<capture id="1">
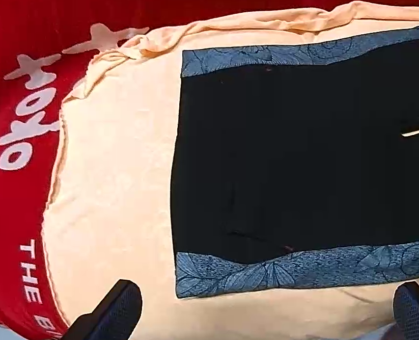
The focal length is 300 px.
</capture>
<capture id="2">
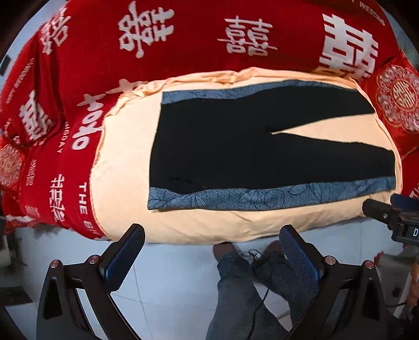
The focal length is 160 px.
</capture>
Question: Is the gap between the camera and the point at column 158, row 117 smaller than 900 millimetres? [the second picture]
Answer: Yes.

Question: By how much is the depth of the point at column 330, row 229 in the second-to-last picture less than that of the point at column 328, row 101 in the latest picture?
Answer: 67 millimetres.

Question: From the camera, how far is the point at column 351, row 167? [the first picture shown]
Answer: 335 millimetres.

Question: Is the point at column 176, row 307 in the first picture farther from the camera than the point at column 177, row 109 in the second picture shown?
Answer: No.

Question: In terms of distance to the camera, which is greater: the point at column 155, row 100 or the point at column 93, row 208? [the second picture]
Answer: The point at column 155, row 100.

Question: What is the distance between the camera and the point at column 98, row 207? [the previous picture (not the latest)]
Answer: 415 millimetres.

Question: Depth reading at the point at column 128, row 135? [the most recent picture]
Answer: 435 millimetres.

